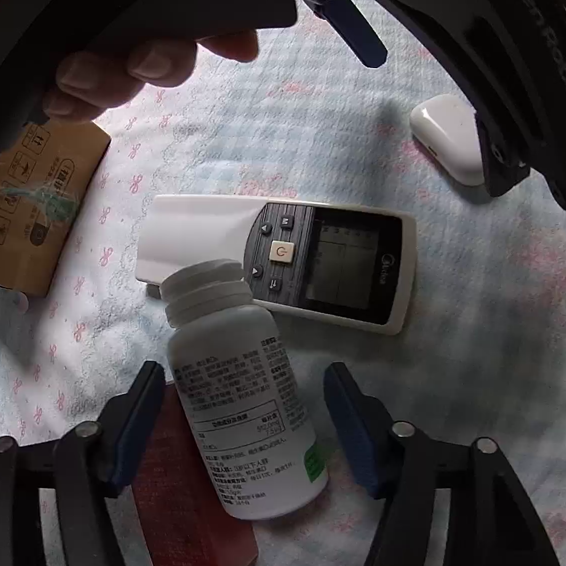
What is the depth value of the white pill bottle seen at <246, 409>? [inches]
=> 3.8 inches
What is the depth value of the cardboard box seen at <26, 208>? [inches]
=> 7.6 inches
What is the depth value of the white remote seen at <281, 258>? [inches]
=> 5.4 inches
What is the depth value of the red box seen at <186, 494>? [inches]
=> 4.1 inches
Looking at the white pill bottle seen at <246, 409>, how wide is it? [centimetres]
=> 4.2 centimetres
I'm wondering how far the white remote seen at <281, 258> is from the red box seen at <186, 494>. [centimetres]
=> 11.0 centimetres
